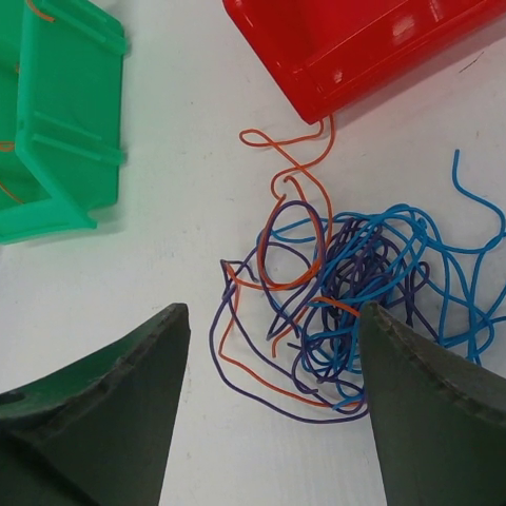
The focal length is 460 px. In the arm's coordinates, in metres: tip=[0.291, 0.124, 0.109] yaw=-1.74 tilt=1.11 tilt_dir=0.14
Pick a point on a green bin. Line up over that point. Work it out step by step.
Green bin: pixel (30, 65)
Going straight down, the gripper lands at: (377, 314)
Error right in the picture ≈ -0.186 m
Error up in the picture ≈ 0.154 m
Picture right, in the arm's axes = (cos(yaw), sin(yaw)) = (cos(-1.74), sin(-1.74)) = (-0.168, -0.986)
Picture up, in the arm's axes = (-sin(yaw), cos(yaw)) = (0.986, -0.168)
Move = error right · picture right + error up · picture up = -0.186 · (-0.168, -0.986) + 0.154 · (0.986, -0.168) = (0.183, 0.158) m
Goal = tip + move = (0.291, 0.124) + (0.183, 0.158) = (0.474, 0.282) m
Distance to move = √(0.183² + 0.158²) = 0.242 m
Already lined up (within 0.02 m)? 0.242 ≥ 0.02, so no
